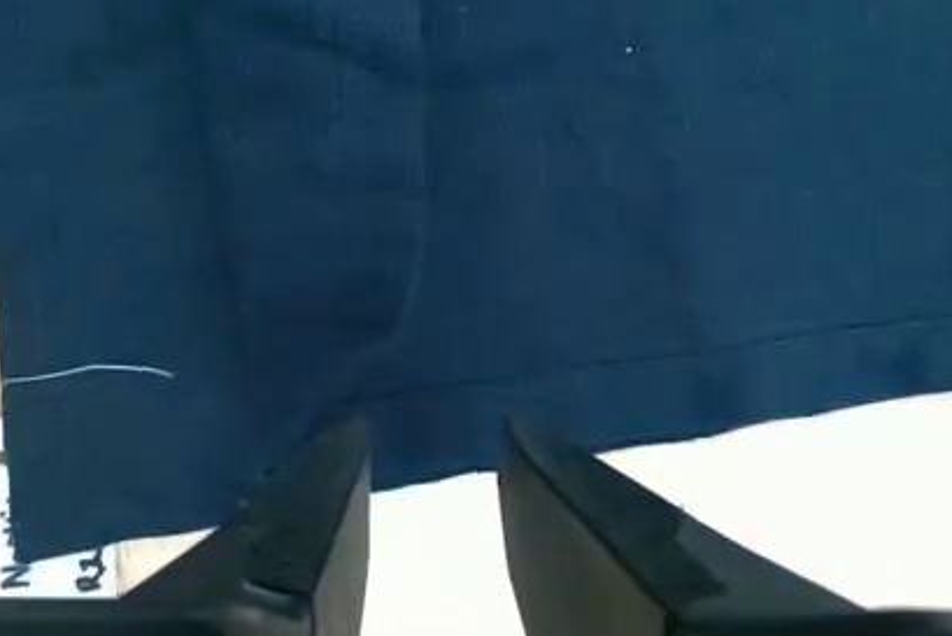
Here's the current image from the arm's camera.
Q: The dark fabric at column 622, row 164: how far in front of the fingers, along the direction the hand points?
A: 0.03 meters.
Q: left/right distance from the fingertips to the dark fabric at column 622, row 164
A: Right by 0.03 meters.
